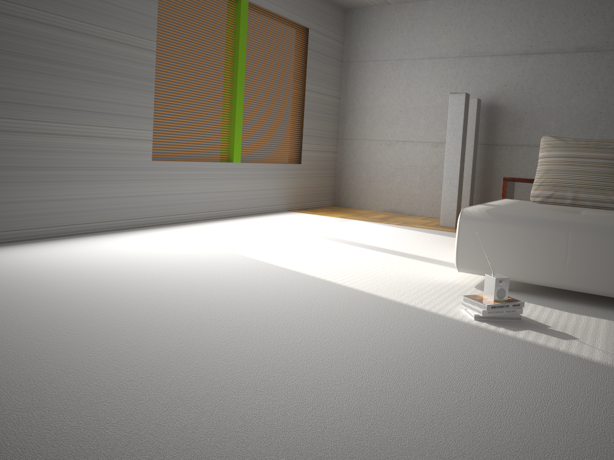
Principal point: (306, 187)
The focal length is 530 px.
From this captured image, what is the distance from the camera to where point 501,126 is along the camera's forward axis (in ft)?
23.7

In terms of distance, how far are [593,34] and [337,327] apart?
5.93 meters

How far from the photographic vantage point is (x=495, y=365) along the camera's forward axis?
2198 mm

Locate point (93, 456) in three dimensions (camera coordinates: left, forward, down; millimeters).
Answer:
(567, 1407, 713)

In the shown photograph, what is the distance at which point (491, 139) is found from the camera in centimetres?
731

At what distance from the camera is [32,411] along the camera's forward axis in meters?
1.62

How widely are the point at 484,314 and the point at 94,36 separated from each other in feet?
12.7

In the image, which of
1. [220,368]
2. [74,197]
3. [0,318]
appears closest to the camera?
[220,368]

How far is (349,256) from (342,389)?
2.50 metres

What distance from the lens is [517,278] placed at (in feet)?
11.2

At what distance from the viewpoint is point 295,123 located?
24.8ft

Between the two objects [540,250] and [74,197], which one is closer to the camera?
[540,250]

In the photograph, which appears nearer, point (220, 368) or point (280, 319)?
point (220, 368)

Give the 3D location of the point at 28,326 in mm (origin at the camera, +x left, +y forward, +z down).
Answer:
(1230, 2341, 612)

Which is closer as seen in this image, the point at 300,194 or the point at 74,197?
the point at 74,197

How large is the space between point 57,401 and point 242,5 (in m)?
5.38

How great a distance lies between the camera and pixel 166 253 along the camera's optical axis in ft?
13.3

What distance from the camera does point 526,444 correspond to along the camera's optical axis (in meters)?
1.59

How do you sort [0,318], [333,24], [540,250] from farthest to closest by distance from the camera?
[333,24], [540,250], [0,318]

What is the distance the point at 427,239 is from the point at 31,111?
3889 mm

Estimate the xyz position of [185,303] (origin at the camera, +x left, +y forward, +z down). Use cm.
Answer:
(64, 280, 62)

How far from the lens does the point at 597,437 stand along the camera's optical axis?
1.66 metres

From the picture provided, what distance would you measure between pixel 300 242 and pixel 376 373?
2909mm
